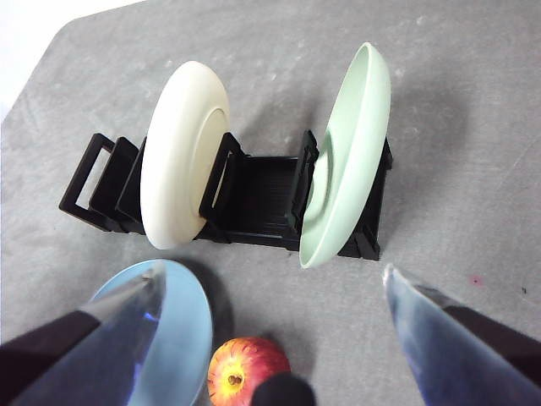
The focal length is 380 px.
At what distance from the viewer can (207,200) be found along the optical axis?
0.411 metres

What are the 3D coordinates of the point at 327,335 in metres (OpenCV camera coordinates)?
(0.049, 0.130, 0.371)

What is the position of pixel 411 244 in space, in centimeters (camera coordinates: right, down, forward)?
(13.2, 4.2, 37.7)

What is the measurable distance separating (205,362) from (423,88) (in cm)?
39.2

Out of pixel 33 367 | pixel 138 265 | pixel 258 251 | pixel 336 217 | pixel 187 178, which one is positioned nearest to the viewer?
pixel 33 367

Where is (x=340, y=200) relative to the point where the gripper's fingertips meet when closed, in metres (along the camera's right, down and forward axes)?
(0.042, -0.027, 0.119)

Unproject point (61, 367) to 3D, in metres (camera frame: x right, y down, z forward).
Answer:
(-0.043, 0.033, 0.075)

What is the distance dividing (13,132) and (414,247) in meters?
0.820

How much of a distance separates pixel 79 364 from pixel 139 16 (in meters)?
0.864

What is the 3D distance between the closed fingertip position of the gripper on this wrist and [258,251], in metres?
0.312

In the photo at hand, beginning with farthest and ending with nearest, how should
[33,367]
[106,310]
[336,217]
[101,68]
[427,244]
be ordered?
[101,68] → [427,244] → [336,217] → [106,310] → [33,367]

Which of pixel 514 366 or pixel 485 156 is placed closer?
pixel 514 366

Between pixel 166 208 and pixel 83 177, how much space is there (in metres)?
0.250

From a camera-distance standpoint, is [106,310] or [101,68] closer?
[106,310]

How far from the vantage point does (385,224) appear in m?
0.396

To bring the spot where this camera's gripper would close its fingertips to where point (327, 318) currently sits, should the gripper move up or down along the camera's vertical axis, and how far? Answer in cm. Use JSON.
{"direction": "down", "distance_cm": 9.0}

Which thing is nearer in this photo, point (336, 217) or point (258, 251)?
point (336, 217)

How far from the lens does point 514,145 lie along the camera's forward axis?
0.378 meters

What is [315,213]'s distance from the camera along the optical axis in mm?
410

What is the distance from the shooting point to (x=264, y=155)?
50.4 cm

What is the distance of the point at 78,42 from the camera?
2.799ft

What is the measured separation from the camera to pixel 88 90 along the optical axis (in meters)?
0.744

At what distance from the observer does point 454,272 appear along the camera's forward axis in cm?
35.0

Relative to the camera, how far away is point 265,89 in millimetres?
556

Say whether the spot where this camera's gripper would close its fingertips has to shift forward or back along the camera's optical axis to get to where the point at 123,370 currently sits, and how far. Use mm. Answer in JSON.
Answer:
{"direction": "back", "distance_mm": 33}

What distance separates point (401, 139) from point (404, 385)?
0.827ft

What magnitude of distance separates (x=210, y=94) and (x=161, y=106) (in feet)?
0.214
